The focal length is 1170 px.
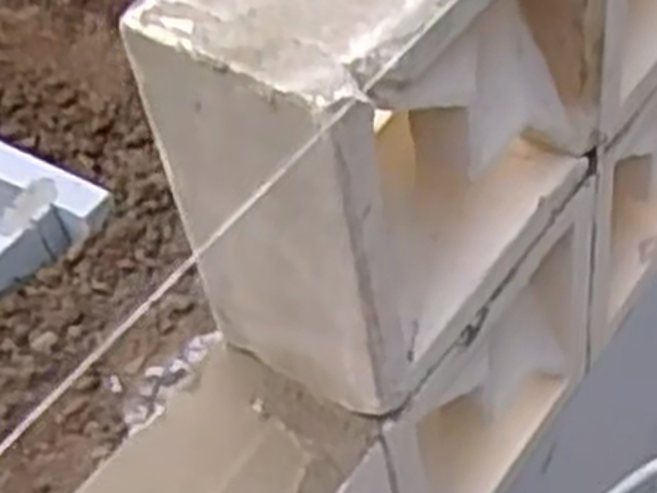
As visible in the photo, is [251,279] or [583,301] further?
[583,301]

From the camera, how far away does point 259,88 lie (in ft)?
1.31

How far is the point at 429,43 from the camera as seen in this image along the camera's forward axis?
412mm

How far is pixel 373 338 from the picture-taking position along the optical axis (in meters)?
0.48

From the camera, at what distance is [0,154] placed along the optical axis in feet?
6.61

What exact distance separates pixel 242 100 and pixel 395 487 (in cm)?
23.7

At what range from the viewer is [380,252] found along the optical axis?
0.46 m

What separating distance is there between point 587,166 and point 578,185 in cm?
1.4

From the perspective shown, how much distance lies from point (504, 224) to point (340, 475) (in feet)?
0.48

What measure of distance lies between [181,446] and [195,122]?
0.536ft

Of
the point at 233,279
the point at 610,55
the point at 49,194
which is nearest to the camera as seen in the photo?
the point at 233,279

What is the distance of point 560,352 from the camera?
2.309ft

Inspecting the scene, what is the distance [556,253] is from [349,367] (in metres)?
0.18

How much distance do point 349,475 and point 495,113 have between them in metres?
0.17

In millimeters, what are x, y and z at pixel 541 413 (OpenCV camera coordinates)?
(131, 103, 717)

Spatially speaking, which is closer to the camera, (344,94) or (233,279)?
(344,94)

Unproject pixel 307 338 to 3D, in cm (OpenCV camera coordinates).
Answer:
(-0.9, 4.0, 51.6)

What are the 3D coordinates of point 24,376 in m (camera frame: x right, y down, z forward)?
(-0.463, 0.198, 1.825)

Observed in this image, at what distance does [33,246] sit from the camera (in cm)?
193.0

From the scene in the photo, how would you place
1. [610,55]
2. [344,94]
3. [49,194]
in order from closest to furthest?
[344,94] < [610,55] < [49,194]

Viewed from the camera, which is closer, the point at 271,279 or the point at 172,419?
the point at 271,279

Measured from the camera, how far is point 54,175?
199.6cm

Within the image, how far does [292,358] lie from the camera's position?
1.787 ft
